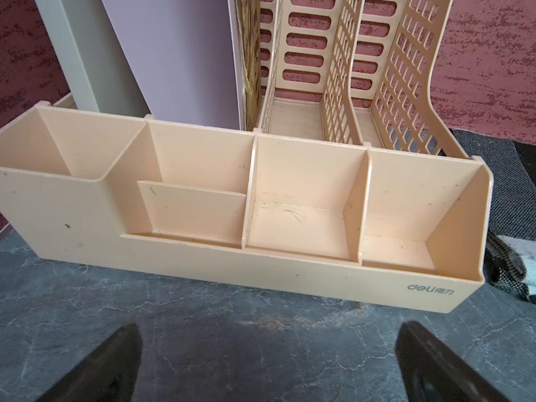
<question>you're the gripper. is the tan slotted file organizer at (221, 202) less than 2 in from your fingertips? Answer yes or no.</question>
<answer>No.</answer>
